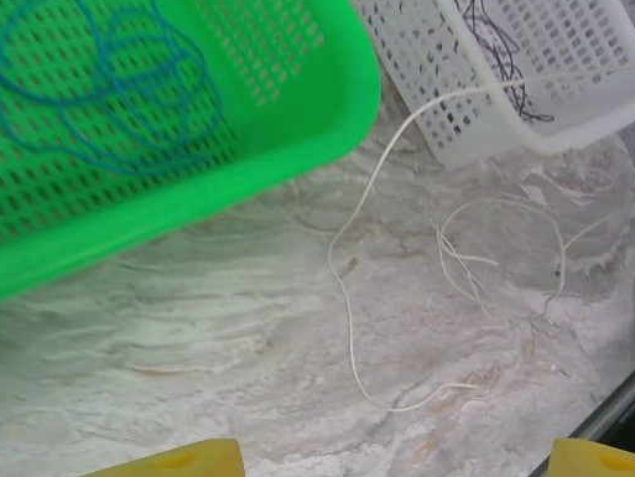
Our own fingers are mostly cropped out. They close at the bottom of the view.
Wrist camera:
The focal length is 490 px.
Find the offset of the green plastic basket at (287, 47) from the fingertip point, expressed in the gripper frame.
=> 6.3 cm to the left, 7.4 cm up and 24.2 cm forward.
